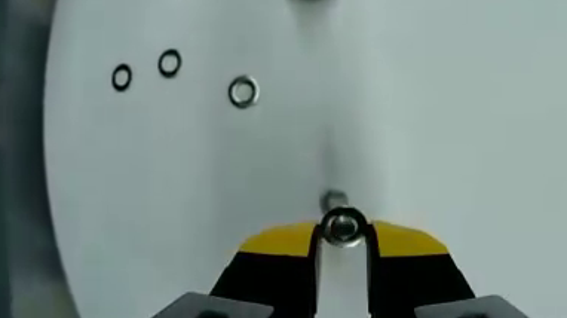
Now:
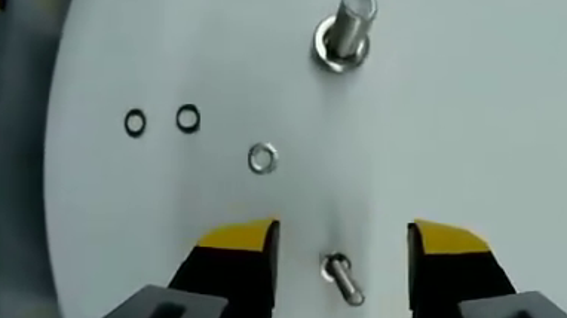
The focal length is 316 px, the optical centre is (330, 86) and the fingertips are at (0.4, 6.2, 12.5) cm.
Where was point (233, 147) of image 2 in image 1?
[214, 85]
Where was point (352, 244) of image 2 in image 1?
[350, 176]
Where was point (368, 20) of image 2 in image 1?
out of view
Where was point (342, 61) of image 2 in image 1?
out of view
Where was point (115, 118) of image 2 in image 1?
[103, 75]
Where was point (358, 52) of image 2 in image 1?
out of view
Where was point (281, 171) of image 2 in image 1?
[264, 103]
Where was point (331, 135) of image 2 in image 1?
[313, 60]
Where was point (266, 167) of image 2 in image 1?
[247, 100]
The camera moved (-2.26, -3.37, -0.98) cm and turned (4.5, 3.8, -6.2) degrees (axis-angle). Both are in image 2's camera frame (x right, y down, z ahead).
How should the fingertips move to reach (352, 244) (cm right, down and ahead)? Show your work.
Same point in image 1: (350, 176)
Lens distortion: too large to triangulate
Depth by eye ~ 18.5 cm
Right of the camera ~ 1.4 cm
Down from the camera ~ 10.1 cm
Offset = (right, down, depth) - fingertips = (1.4, 10.1, 18.5) - (0.4, 6.2, 12.5) = (1.0, 3.9, 6.0) cm
Between the fingers? no
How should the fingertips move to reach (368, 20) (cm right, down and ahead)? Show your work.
Same point in image 1: out of view, so can't triangulate
Depth by eye ~ 15.4 cm
Right of the camera = (x - centre x) * depth / focal length = (368 - 330) * 15.4 / 316 = 1.9 cm
Down from the camera = (y - centre y) * depth / focal length = (20 - 86) * 15.4 / 316 = -3.2 cm
Offset = (right, down, depth) - fingertips = (1.9, -3.2, 15.4) - (0.4, 6.2, 12.5) = (1.5, -9.4, 2.9) cm
Between the fingers? no
